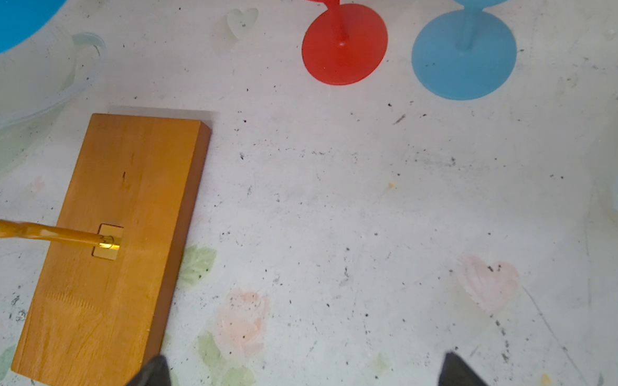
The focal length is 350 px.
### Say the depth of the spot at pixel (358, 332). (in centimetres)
Looks like 25 cm.

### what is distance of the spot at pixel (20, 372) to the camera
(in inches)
Approximately 11 in.

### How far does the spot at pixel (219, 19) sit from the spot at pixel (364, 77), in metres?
Straight line: 0.16 m.

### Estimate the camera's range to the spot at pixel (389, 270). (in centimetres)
Looks like 25 cm.

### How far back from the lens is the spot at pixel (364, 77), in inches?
Depth: 11 in.

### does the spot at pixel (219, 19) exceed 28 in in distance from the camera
Nope.

